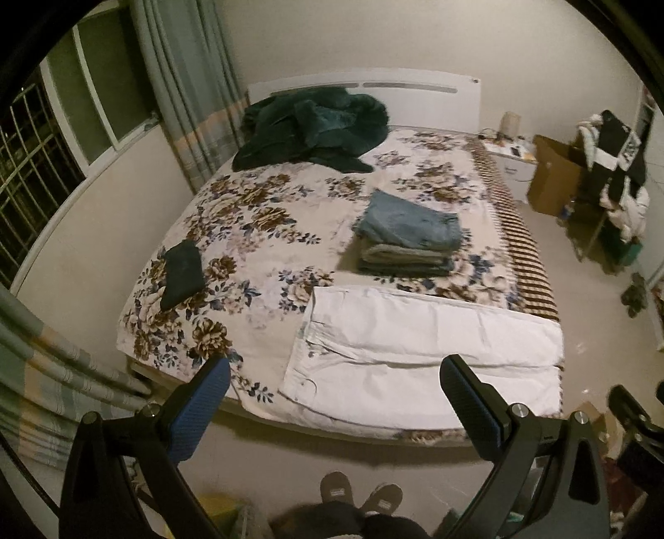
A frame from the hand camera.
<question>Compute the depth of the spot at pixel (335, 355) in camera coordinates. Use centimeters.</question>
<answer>about 70.6 cm</answer>
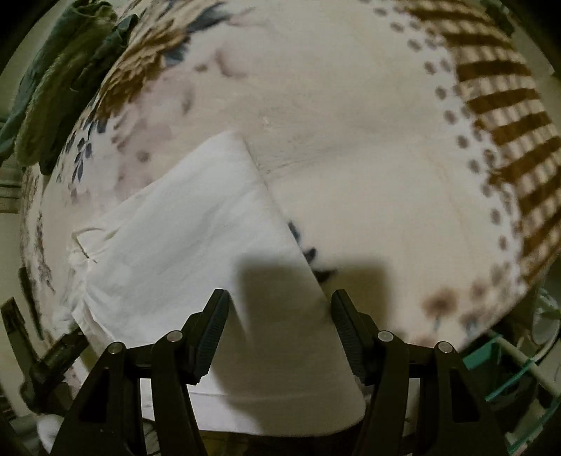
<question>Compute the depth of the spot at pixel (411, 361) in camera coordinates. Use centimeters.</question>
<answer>about 6.2 cm</answer>
